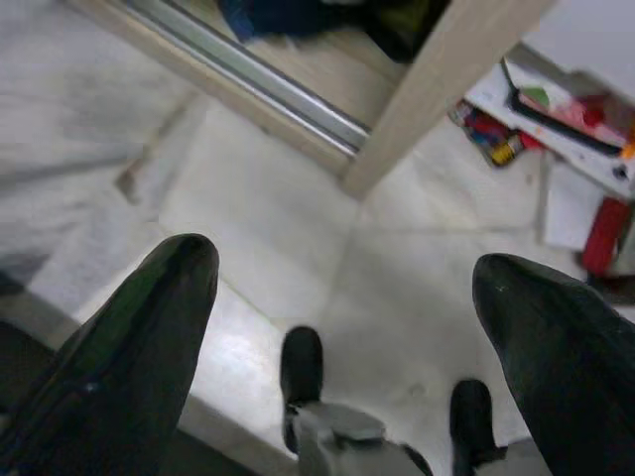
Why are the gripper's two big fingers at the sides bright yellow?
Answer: They aren't yellow; they're black.
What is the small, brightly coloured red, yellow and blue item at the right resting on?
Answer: It is lying on the pale floor.
which one is more distant the pale tiled floor at [268, 227] or the sliding-door track at [248, 73]
Answer: pale tiled floor
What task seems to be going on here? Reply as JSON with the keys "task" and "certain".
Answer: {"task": "unclear; the gripper is held open over a floor beside some furniture", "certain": false}
Distance of the pale tiled floor at [268, 227] relative to the sliding-door track at [248, 73], in millimetres? Leave out the unit.
Answer: 234
How far back from the lens is the spot at [571, 156], in millimetres? Leave out the unit.
Answer: 692
What is the distance between the camera and the spot at [540, 86], in millimetres? Leave out the unit.
Answer: 634
